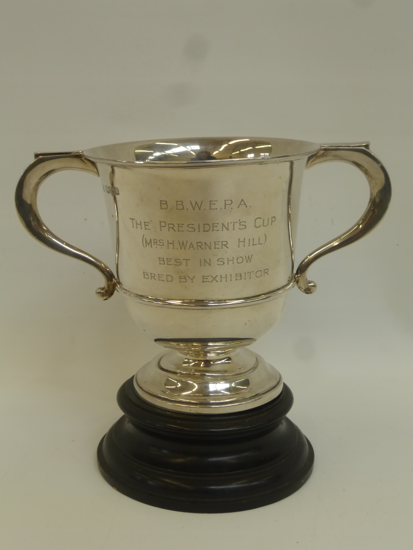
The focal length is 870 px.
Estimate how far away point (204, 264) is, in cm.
47.8
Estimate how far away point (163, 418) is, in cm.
51.3
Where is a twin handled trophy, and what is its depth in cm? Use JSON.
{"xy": [205, 307], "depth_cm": 48.9}
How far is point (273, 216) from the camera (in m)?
0.488
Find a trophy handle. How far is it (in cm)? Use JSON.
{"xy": [370, 211], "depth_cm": 51.4}
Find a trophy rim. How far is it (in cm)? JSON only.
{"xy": [276, 144], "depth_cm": 55.6}
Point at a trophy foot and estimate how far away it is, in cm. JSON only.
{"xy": [205, 455], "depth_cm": 50.4}
